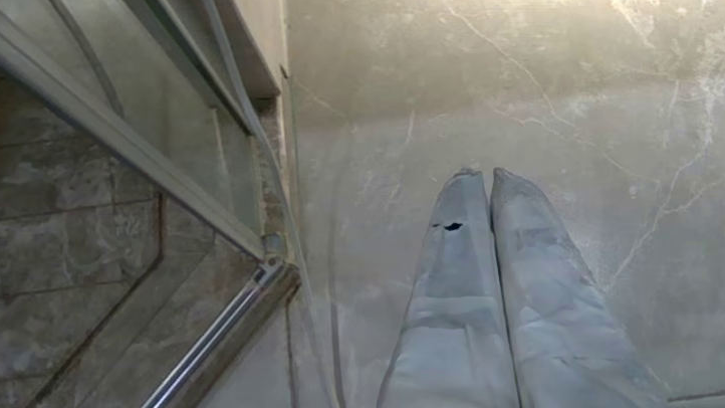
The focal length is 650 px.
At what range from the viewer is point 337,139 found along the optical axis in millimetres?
690

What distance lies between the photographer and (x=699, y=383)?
1.900 feet

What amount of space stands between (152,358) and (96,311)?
0.077m

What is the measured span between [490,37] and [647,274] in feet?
0.992

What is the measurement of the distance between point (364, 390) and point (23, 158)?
405mm

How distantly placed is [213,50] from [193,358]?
10.35 inches

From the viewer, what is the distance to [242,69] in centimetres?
59.7

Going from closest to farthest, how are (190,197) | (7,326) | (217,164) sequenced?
(190,197)
(217,164)
(7,326)

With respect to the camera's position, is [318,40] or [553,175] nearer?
[553,175]

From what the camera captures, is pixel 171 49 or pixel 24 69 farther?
pixel 171 49

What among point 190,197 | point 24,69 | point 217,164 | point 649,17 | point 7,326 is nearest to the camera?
point 24,69

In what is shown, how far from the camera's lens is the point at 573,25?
706mm

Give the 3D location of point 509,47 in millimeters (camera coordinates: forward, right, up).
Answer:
(705, 159, 169)

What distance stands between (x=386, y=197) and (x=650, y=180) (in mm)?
272

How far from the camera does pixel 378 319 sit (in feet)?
2.058

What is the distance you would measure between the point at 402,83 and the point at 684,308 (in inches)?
14.46

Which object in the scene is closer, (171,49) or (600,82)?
(171,49)

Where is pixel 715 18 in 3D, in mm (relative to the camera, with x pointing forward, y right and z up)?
(691, 388, 205)

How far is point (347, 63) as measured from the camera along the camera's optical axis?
28.20 inches

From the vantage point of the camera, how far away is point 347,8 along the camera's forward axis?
0.737 metres

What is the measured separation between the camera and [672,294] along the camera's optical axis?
1.993ft

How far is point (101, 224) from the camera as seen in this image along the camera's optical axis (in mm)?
649

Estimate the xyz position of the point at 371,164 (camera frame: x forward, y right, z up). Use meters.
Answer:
(0.678, 0.008, 0.039)
